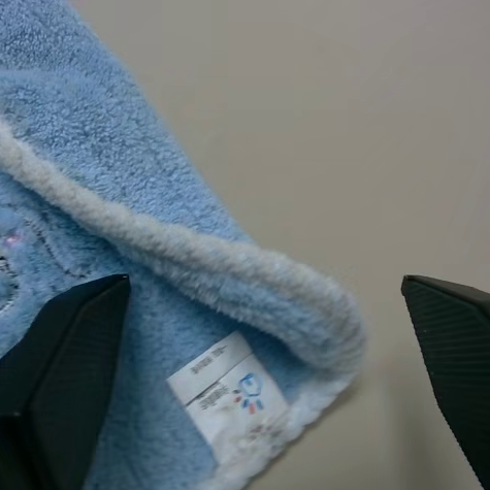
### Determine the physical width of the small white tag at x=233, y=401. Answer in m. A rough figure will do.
0.02

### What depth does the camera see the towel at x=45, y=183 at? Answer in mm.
97

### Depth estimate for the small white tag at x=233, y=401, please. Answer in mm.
102

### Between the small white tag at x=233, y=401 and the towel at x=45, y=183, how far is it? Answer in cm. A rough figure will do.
7

